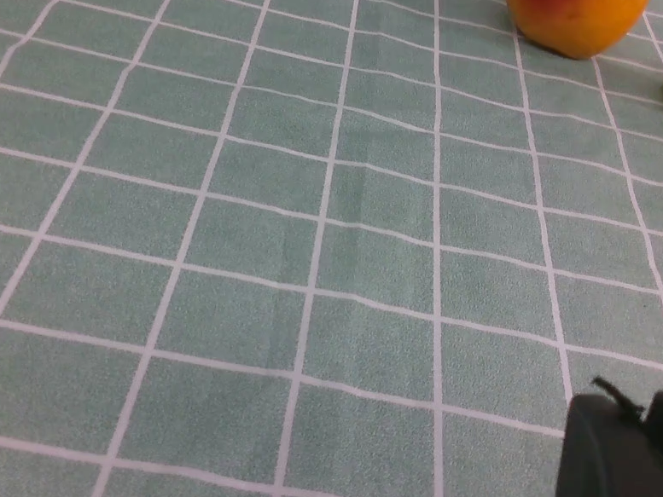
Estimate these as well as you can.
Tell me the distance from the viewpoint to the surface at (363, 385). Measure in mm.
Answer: 256 millimetres
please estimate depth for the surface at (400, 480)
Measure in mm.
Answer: 233 millimetres
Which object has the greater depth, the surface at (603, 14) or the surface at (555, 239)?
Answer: the surface at (603, 14)
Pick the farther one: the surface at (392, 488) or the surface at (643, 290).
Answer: the surface at (643, 290)
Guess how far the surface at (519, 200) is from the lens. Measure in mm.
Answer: 351 millimetres
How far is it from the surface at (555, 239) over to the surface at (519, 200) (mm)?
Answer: 26 millimetres
